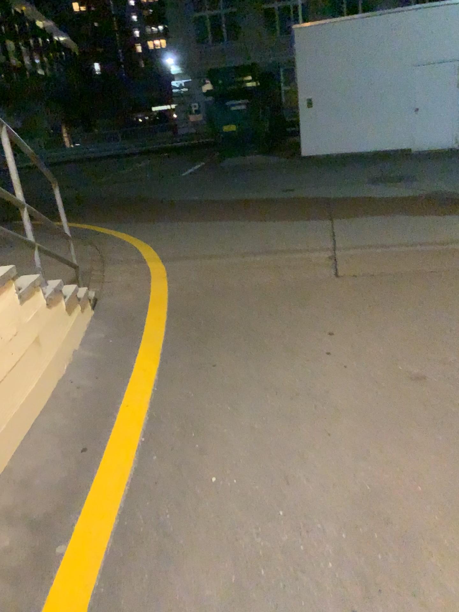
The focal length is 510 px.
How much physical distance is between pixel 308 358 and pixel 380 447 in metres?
0.87

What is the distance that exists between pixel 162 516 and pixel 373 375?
4.47 feet

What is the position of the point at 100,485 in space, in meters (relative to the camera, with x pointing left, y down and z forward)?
(0.54, 0.78, 2.13)

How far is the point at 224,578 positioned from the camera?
164cm

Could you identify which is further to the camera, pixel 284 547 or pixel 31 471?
pixel 31 471

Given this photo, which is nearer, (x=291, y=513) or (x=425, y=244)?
(x=291, y=513)

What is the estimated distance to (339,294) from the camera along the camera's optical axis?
388cm

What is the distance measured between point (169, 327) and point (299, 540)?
209 centimetres

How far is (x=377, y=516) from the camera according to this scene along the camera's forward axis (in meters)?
1.82

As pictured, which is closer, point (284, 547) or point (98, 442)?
point (284, 547)

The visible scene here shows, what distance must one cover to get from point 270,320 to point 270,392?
94cm

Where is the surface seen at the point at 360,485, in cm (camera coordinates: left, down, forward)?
(-52, 72, 197)

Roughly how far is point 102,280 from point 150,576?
353 centimetres

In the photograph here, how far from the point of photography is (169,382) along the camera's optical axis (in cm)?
290

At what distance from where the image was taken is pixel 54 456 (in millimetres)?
2344

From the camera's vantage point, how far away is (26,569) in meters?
1.76

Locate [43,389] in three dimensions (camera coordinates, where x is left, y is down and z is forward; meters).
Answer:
(1.00, 0.49, 2.74)

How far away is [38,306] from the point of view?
2.81m

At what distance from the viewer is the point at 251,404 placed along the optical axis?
8.50 ft

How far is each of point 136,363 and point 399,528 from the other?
1.86m

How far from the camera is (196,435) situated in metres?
2.39

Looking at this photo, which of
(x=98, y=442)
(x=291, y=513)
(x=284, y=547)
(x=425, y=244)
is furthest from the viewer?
(x=425, y=244)

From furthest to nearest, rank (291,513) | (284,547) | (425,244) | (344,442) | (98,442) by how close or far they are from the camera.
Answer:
(425,244) > (98,442) > (344,442) > (291,513) > (284,547)
